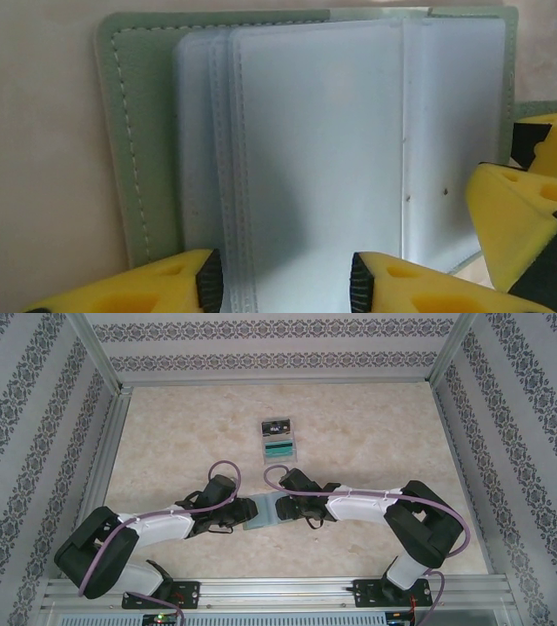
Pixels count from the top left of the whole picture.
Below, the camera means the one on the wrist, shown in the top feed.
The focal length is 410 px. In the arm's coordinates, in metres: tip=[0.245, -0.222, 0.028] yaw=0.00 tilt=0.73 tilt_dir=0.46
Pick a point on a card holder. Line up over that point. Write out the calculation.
Card holder: pixel (145, 129)
Where the gripper would land: (268, 258)
Offset right in the picture ≈ -0.026 m
Offset up in the picture ≈ 0.033 m
Picture right, in the arm's axes = (cos(yaw), sin(yaw)) = (cos(0.00), sin(0.00)) = (1.000, 0.000)
Picture up, in the arm's axes = (-sin(yaw), cos(yaw)) = (0.000, 1.000)
Move = offset right · picture right + offset up · picture up = -0.026 · (1.000, 0.000) + 0.033 · (0.000, 1.000) = (-0.026, 0.033) m
Target = tip + move = (0.245, -0.222) + (-0.026, 0.033) = (0.219, -0.189) m
Length of the move = √((-0.026)² + 0.033²) = 0.042 m
Already lined up (within 0.02 m)? 0.042 ≥ 0.02, so no
